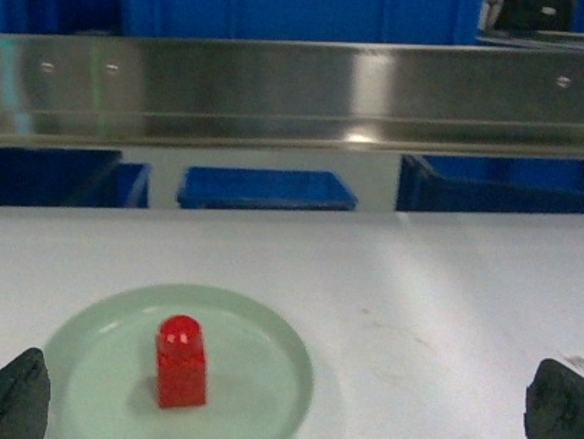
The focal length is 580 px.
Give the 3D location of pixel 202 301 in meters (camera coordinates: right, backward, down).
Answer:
(-0.070, -0.439, 0.063)

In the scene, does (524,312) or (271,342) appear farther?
(524,312)

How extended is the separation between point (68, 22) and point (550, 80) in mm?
508

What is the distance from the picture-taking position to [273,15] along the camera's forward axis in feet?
1.635

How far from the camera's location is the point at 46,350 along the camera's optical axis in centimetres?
36.0

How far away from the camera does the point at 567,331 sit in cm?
47.0

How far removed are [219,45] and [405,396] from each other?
31.9cm

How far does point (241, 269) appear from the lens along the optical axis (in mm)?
505

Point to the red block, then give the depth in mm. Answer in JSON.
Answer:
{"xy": [179, 363], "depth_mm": 334}

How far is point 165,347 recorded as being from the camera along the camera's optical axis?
332 millimetres

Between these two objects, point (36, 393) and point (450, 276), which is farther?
point (450, 276)

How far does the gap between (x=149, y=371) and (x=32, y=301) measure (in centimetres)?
13.3

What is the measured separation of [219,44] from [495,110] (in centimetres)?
26.3

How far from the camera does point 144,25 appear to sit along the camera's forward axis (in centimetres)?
48.9

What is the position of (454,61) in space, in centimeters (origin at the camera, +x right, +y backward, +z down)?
(14.4, -53.0, -14.1)

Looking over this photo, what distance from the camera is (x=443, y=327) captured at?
459mm

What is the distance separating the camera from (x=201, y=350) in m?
0.339
